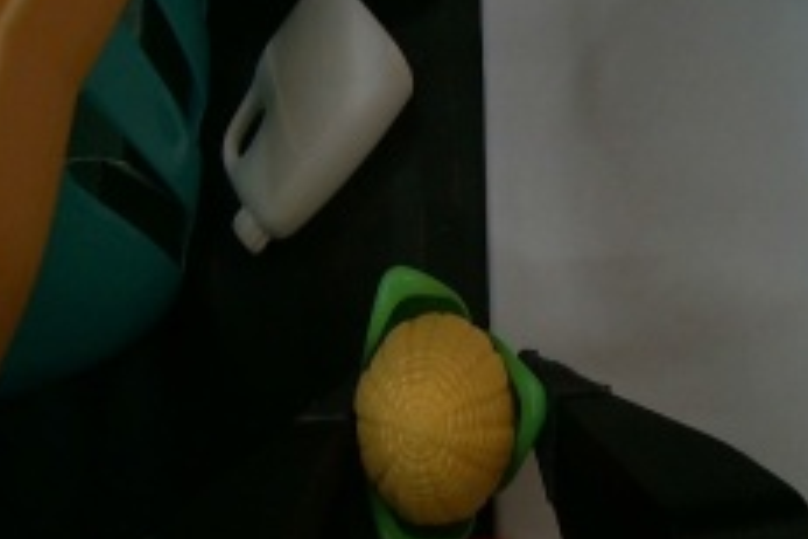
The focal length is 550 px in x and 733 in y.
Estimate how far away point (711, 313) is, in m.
0.175
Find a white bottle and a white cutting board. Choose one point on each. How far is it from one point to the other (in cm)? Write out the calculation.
White bottle: at (330, 82), depth ≈ 17.0 cm
White cutting board: at (683, 110), depth ≈ 18.2 cm
Difference across the image ≈ 11.6 cm
Depth difference = 18.2 - 17.0 = 1.2 cm
Straight-line distance = √(difference across the image² + depth difference²) = √(11.6² + 1.2²) = 11.7 cm
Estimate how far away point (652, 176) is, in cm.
18.1
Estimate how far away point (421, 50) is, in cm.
19.1
